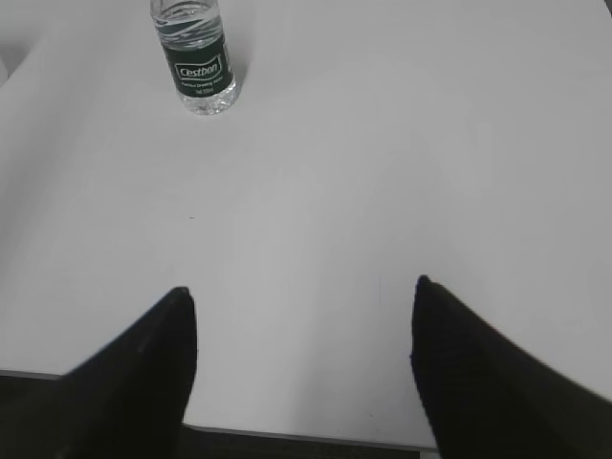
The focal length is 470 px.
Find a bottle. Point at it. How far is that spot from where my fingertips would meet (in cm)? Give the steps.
Where the fingertips would meet: pixel (303, 310), depth: about 12.1 cm
Bottle: pixel (189, 28), depth: about 41.2 cm
Forward = object depth - fingertip depth = 41.2 - 12.1 = 29.1 cm
Right of the fingertips: about -10.2 cm
Down from the fingertips: about -18.6 cm
Distance = sqrt(forward^2 + right^2 + down^2) = sqrt(29.1^2 + (-10.2)^2 + (-18.6)^2) = 36.0 cm
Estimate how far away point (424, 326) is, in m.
0.110
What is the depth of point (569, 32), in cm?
54.6
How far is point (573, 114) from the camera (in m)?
0.468
